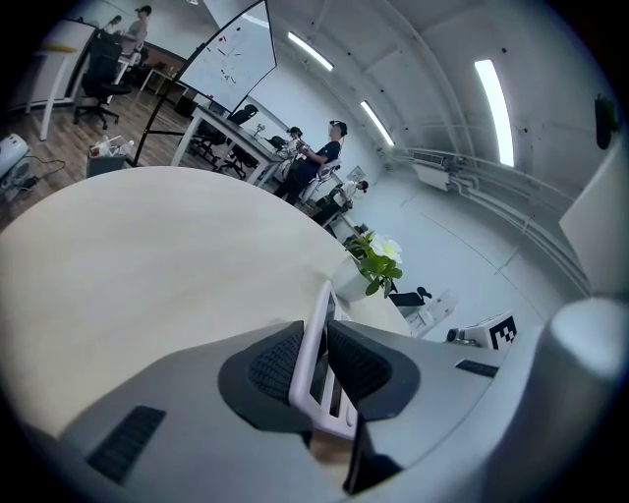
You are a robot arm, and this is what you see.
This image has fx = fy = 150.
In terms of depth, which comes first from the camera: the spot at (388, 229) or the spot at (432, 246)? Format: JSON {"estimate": "spot at (432, 246)"}
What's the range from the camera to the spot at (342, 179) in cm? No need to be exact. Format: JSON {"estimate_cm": 485}
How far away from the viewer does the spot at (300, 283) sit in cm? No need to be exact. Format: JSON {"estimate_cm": 24}
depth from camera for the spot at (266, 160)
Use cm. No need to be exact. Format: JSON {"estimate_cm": 107}
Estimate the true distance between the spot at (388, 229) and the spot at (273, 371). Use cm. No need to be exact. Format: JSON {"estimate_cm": 410}
